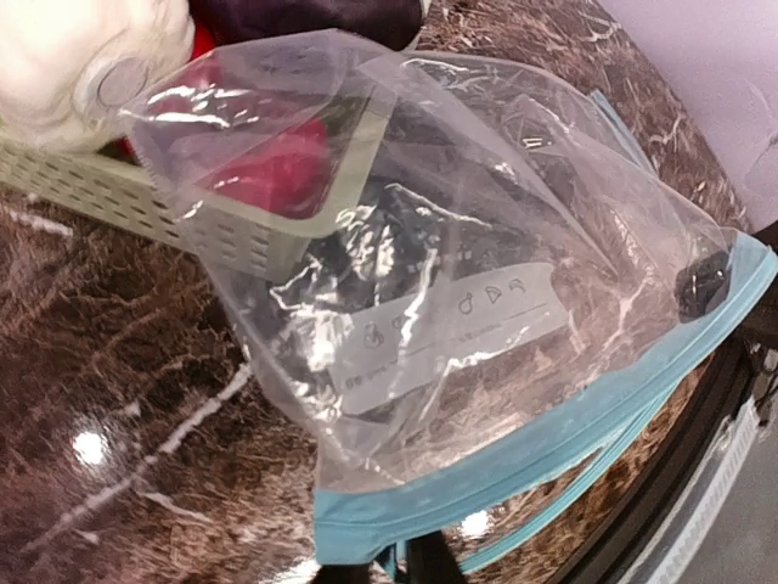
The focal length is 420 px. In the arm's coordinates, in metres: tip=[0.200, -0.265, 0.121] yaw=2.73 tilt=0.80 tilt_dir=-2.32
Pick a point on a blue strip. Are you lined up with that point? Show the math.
Blue strip: pixel (358, 526)
Spot straight below the gripper: (388, 515)
Gap right in the image ≈ -0.013 m
Gap up in the image ≈ 0.003 m
Image right, in the arm's axes = (cos(yaw), sin(yaw)) = (cos(2.73), sin(2.73)) = (-0.916, 0.400)
Image up, in the arm's axes = (-sin(yaw), cos(yaw)) = (-0.400, -0.916)
Move = gap right × image right + gap up × image up = -0.013 × (-0.916, 0.400) + 0.003 × (-0.400, -0.916) = (0.011, -0.008) m
Goal = tip + move = (0.200, -0.265) + (0.011, -0.008) = (0.211, -0.273) m
Distance to move = √(0.011² + (-0.008)²) = 0.014 m
Lined up (within 0.02 m)? 0.014 < 0.02, so yes
